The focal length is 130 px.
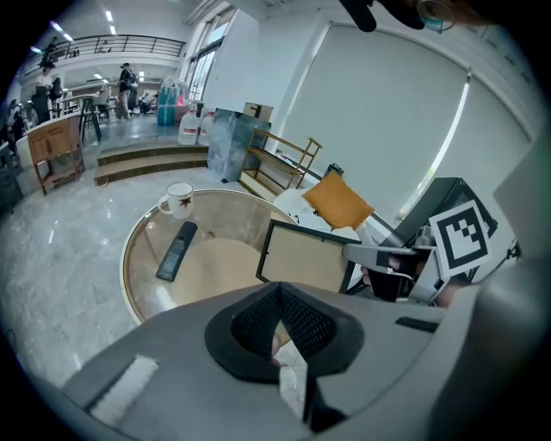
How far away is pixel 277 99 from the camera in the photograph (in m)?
1.271

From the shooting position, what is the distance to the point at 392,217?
1154 mm

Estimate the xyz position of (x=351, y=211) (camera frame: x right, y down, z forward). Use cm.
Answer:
(63.3, -6.5, 102.3)

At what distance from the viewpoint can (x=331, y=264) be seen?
0.678 ft

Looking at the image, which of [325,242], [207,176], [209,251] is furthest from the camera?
[207,176]

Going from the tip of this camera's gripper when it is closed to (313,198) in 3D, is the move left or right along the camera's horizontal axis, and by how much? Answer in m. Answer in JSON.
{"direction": "right", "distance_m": 0.316}

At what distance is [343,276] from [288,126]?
189.2cm

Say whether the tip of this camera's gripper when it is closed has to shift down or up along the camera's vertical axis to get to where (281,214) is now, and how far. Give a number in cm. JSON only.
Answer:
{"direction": "up", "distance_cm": 7.7}

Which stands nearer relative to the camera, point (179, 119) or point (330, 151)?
point (330, 151)

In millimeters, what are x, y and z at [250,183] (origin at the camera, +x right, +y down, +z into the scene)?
(-310, -413, 1475)

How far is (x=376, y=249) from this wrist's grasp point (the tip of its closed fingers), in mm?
125

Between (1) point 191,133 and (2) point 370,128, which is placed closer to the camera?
(2) point 370,128

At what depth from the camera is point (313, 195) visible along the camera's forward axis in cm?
113.2

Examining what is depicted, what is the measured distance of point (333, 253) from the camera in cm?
20.7

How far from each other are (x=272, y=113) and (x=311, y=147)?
2.177 ft

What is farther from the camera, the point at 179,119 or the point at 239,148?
the point at 179,119

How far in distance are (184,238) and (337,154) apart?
158.0 centimetres

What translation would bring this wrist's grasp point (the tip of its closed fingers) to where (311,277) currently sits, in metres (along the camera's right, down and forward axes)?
(0.055, 0.056, 0.116)

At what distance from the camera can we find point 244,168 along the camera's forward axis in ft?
5.018

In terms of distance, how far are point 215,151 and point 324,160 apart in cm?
132.6

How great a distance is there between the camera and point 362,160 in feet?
3.850

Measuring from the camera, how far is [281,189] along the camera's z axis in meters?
1.600

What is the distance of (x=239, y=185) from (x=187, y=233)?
135.3 centimetres

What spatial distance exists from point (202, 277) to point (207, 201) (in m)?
0.328

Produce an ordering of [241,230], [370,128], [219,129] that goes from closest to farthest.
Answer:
[241,230] < [370,128] < [219,129]

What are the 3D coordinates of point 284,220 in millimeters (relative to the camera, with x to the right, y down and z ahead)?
(32, 8, 583)

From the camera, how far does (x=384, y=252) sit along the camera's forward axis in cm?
13.2
